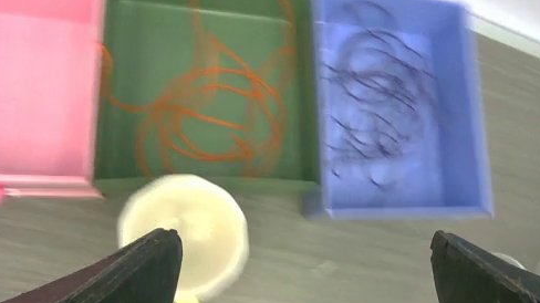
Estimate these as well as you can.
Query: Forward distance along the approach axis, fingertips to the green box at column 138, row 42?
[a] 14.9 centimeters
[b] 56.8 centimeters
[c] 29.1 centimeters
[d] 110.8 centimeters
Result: [c]
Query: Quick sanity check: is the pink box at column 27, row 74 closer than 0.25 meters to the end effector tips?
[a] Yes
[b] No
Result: [b]
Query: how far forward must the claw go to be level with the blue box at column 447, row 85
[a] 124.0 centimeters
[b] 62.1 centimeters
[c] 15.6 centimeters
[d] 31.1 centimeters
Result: [d]
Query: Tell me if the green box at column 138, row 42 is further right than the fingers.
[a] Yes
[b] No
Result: [b]
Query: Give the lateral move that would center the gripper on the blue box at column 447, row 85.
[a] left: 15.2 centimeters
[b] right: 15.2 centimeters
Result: [b]
